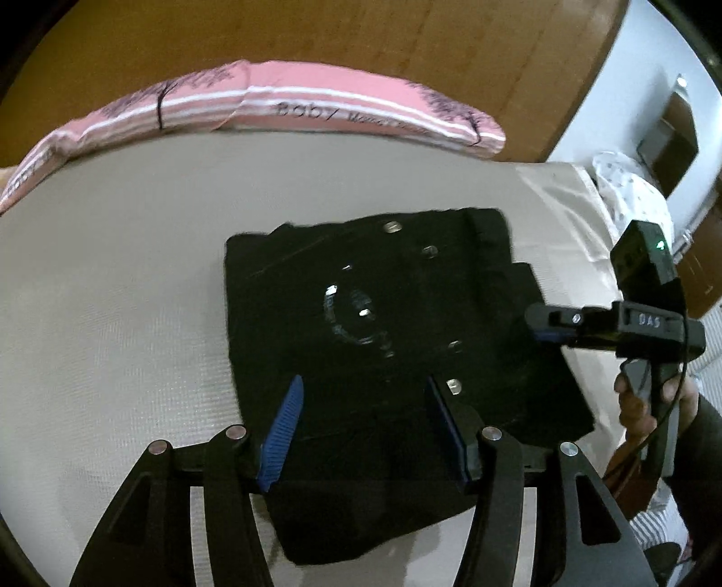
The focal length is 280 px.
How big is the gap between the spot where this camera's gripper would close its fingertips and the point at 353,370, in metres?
0.01

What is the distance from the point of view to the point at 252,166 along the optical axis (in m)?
0.29

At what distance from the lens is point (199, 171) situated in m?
0.27

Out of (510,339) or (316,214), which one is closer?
(510,339)

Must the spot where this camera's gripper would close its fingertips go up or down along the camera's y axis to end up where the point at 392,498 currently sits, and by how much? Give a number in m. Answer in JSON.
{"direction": "down", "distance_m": 0.062}

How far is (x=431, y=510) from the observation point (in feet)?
0.38

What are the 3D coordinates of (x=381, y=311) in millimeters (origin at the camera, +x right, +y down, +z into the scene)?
(11, 3, 162)

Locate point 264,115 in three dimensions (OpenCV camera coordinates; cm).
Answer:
(-14.6, -28.7, 32.7)

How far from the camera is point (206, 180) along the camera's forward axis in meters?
0.26

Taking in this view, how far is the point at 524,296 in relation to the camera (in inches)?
9.68

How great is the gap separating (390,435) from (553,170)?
98.3 centimetres

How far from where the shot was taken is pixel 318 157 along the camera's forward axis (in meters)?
0.34

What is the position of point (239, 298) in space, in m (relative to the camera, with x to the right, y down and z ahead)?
(-0.075, -0.005, 0.161)

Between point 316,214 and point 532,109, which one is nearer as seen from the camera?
point 316,214

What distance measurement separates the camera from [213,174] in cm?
26.7

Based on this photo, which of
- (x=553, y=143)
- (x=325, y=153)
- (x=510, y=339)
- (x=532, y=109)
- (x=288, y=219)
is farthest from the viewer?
(x=553, y=143)

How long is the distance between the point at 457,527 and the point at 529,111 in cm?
92.5

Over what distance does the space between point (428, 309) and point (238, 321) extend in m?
0.12

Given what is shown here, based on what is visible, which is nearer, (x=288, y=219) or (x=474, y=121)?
(x=288, y=219)

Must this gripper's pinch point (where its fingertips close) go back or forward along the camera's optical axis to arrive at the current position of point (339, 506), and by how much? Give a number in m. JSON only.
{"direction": "back", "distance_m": 0.021}

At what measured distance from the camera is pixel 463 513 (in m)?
0.14

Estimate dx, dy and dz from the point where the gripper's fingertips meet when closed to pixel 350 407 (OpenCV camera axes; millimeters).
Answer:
(-5, 16, 5)

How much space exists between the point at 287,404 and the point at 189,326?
0.402 feet

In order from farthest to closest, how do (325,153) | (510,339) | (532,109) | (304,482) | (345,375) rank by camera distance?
(532,109), (325,153), (510,339), (345,375), (304,482)

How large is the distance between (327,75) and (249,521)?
518 mm

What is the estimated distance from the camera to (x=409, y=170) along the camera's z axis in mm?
380
